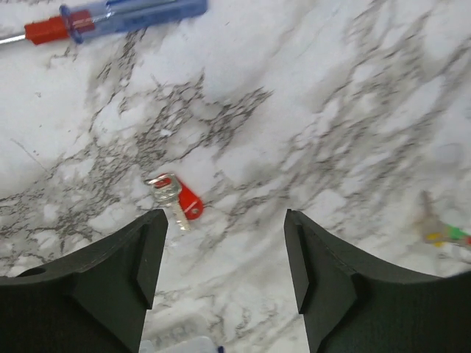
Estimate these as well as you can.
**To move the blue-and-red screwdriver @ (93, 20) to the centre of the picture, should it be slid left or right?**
right

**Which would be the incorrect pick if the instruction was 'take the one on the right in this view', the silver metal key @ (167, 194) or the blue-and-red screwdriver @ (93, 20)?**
the blue-and-red screwdriver

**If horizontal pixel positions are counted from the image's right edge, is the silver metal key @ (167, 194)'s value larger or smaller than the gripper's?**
larger

